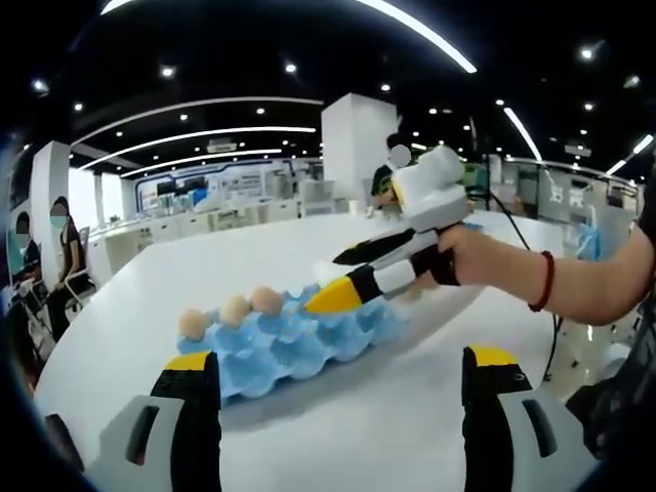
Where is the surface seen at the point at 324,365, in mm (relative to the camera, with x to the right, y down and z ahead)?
(-13, 120, 205)

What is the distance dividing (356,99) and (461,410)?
4.150 metres

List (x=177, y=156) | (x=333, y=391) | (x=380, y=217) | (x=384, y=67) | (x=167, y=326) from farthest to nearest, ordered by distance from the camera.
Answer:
1. (x=177, y=156)
2. (x=384, y=67)
3. (x=380, y=217)
4. (x=167, y=326)
5. (x=333, y=391)

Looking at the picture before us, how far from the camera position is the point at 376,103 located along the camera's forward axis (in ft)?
11.009

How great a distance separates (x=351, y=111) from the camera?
3.210m

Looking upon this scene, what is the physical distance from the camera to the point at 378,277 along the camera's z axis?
0.184m

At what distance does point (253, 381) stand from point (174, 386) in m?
0.104

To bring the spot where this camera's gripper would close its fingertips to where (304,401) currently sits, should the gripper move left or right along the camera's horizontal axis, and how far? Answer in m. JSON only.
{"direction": "left", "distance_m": 0.026}

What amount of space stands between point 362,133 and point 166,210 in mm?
5312

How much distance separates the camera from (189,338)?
0.185 m

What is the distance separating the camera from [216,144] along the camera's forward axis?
5.149 m

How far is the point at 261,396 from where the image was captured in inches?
6.37

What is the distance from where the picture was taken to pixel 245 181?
633.2cm

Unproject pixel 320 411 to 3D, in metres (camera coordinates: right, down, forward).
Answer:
(-0.015, 0.138, 0.149)

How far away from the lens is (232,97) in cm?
291.2

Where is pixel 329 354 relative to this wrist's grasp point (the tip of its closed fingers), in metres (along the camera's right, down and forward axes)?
(-0.005, 0.044, 0.059)

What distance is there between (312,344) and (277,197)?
11.932 ft

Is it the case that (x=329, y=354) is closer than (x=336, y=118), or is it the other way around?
(x=329, y=354)

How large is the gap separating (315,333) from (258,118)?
567.9cm

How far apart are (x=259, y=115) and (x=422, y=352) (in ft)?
18.187

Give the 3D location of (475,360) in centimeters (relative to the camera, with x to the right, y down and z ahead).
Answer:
(6.6, 5.2, 7.9)

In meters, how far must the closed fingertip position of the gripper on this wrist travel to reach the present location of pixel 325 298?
0.059

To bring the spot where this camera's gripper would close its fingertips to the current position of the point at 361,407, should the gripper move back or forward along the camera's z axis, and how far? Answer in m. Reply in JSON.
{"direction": "forward", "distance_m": 0.028}

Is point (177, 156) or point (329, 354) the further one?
point (177, 156)

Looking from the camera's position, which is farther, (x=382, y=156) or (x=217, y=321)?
(x=382, y=156)

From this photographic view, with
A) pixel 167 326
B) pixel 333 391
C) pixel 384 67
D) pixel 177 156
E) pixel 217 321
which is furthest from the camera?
pixel 177 156

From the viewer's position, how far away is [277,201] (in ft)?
9.383
